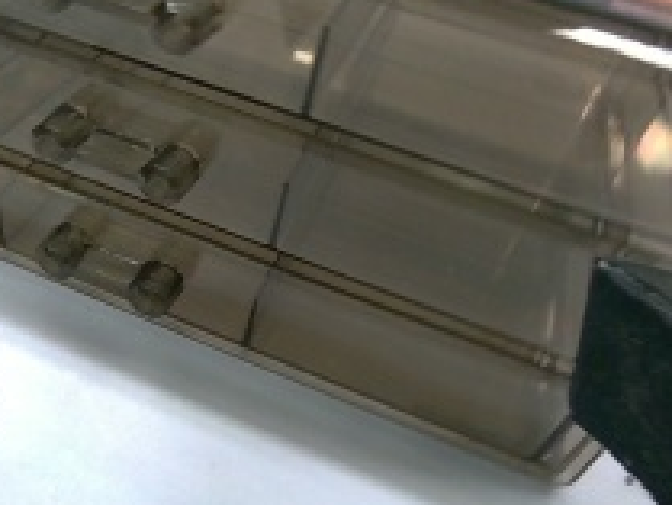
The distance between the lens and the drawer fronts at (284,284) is 0.16 metres.
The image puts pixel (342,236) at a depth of 0.14 metres.
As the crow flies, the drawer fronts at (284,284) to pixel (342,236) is 0.02 metres.
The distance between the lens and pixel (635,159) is 0.12 metres.
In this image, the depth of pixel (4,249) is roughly 0.18 metres.
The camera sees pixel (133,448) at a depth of 0.15 metres.
